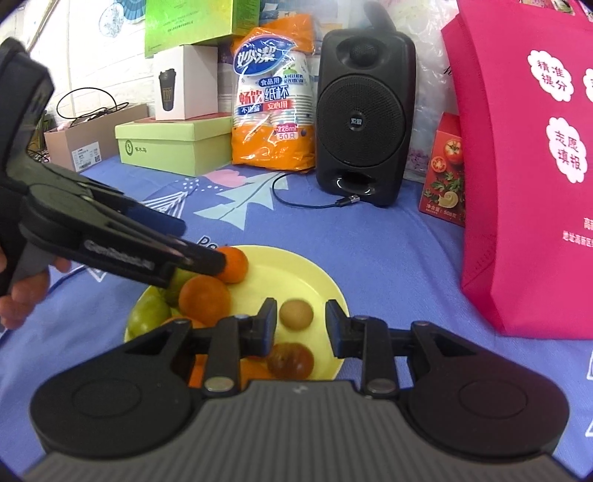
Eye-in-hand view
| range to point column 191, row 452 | 3.5 cm |
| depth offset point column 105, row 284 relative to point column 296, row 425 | 19.5 cm |
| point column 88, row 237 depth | 9.6 cm |
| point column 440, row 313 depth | 21.5 cm |
